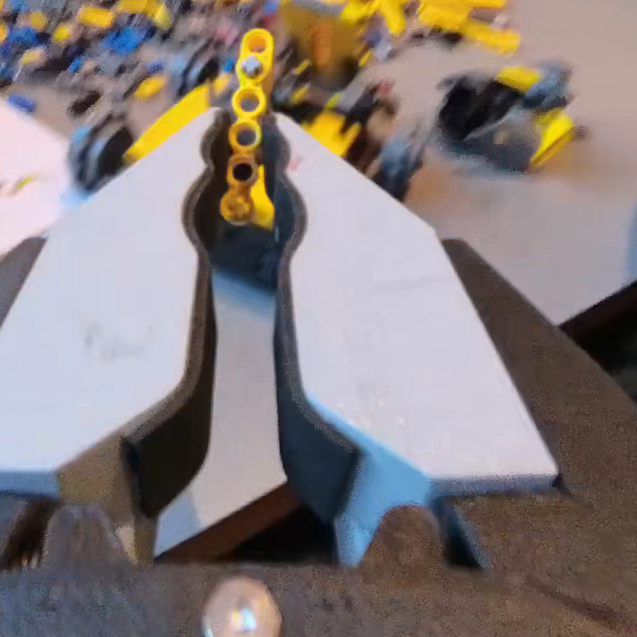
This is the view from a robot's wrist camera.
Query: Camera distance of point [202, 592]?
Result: approximately 5.7 cm
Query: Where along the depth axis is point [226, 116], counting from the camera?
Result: approximately 12.2 cm
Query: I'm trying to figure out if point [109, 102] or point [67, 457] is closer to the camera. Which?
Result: point [67, 457]
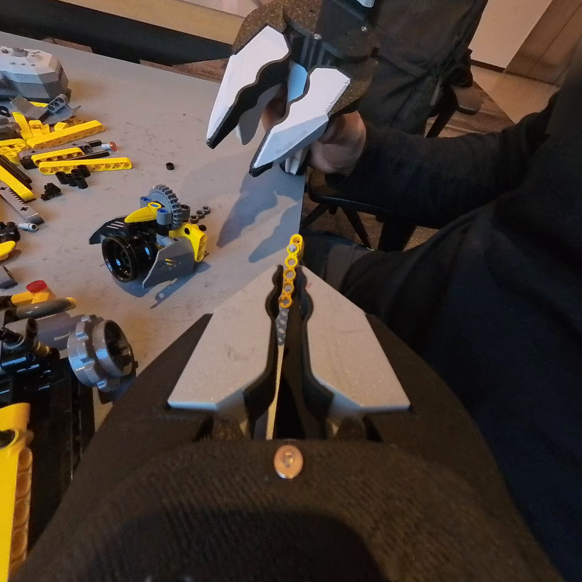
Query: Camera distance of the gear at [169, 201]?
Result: approximately 15.6 cm
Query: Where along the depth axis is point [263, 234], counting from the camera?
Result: approximately 22.3 cm
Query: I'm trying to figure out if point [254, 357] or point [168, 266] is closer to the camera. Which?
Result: point [254, 357]
